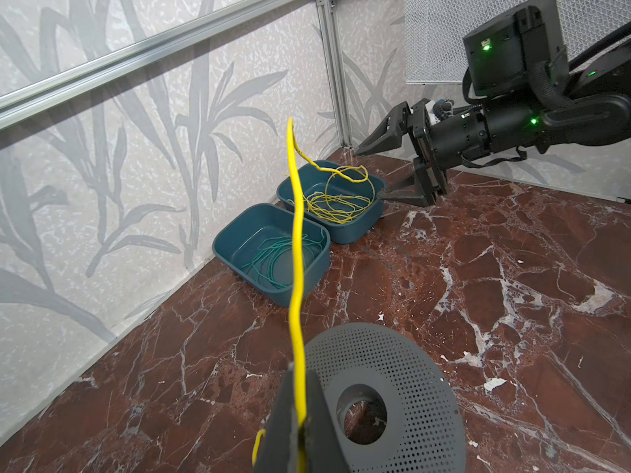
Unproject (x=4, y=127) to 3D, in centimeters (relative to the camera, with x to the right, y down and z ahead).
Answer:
(-40.9, -13.3, 32.8)

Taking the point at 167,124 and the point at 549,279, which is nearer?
the point at 549,279

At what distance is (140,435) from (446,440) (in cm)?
42.6

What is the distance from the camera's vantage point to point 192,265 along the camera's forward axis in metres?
0.64

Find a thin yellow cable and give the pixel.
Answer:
(296, 245)

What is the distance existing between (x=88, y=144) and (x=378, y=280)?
0.55 meters

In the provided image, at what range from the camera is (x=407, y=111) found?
351 millimetres

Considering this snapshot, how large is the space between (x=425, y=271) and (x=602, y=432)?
0.25 m

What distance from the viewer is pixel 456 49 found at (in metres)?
0.56

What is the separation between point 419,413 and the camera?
286 mm

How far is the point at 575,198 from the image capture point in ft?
1.69

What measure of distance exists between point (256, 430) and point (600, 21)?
2.460ft

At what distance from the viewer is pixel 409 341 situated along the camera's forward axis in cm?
33.8

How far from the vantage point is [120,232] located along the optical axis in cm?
50.2

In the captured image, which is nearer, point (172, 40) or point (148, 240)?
point (172, 40)

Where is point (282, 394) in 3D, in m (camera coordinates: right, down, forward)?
(-0.010, 0.045, 0.081)

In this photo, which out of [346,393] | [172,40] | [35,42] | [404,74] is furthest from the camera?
[404,74]

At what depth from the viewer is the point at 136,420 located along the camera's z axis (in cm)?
40.8
